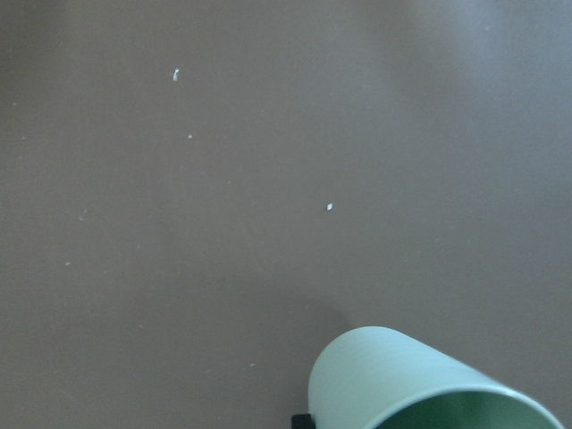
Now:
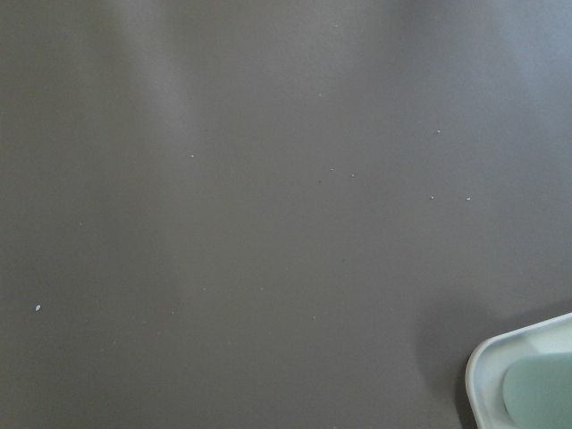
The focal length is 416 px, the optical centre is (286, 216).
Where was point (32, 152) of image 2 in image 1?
out of view
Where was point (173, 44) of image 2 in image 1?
out of view
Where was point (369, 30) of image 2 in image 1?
out of view
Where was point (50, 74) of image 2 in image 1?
out of view
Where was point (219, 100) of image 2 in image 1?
out of view
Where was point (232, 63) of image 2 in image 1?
out of view
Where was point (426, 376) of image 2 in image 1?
hidden
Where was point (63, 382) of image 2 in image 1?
out of view
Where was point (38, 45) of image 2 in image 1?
out of view
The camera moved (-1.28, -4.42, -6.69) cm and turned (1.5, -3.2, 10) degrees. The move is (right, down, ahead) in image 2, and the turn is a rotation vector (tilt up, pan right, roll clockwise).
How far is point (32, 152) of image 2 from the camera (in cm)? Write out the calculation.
Same point in image 1: out of view, so can't triangulate
Depth by eye ≈ 30.3 cm
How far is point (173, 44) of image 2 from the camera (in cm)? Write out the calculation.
Same point in image 1: out of view, so can't triangulate
Depth by eye ≈ 33.8 cm
